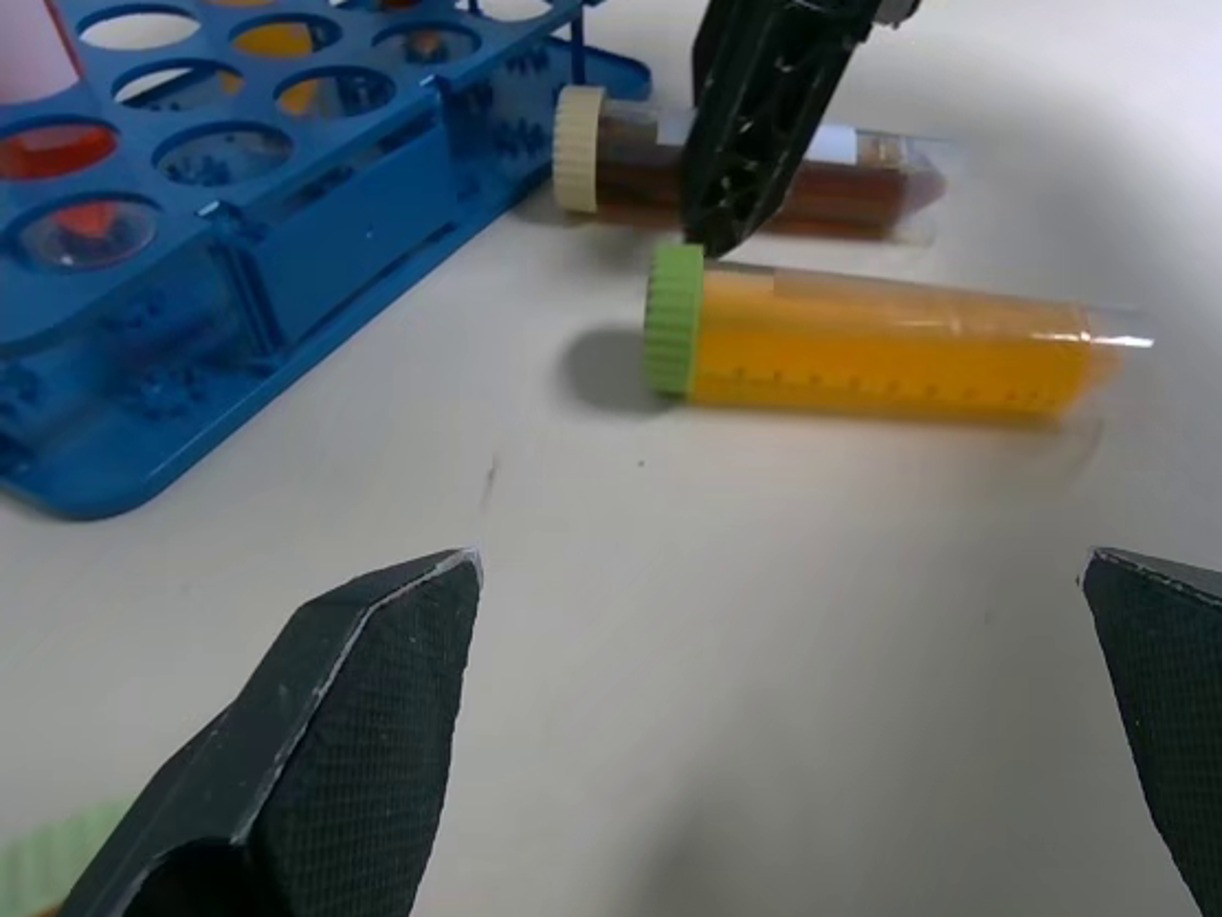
Does the yellow tube measure narrower than 0.7 in?
a: No
b: Yes
=> a
In image coordinates, is the blue rack located at (271,199) located right or left of the yellow tube?
a: right
b: left
=> b
